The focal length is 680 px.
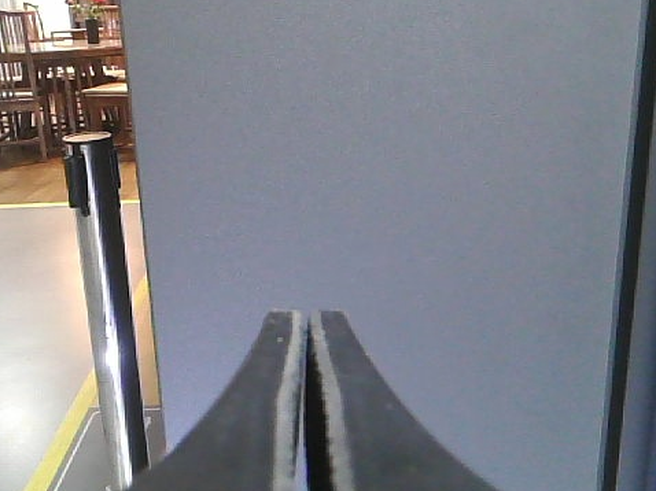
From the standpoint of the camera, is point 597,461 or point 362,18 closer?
point 362,18

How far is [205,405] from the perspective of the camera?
57.9 cm

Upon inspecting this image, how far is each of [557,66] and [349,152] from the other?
0.524 feet

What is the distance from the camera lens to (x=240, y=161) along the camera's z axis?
0.51 meters

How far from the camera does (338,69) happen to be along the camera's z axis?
49.2 cm

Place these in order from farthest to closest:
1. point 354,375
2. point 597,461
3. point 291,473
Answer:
point 597,461 → point 354,375 → point 291,473

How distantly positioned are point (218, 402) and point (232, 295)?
0.46 metres

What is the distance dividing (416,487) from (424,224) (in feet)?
1.54

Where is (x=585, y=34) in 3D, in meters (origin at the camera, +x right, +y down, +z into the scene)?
(0.174, -0.143, 0.457)

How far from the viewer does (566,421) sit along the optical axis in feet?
1.92

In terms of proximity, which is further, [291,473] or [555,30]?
[555,30]

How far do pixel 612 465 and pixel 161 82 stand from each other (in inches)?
19.19

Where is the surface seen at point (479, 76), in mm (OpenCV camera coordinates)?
(109, -123, 484)

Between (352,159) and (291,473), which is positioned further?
(352,159)

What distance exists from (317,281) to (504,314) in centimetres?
15.4

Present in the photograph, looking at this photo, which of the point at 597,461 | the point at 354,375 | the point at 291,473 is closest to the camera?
the point at 291,473

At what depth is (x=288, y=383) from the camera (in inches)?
3.62

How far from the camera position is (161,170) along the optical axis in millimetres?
508

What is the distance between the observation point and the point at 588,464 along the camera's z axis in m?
0.60

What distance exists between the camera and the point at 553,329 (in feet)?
1.80

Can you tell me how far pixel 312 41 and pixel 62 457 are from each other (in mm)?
1421

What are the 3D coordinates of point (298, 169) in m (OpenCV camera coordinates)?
(-0.023, -0.059, 0.515)

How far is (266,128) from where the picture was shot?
0.50 metres
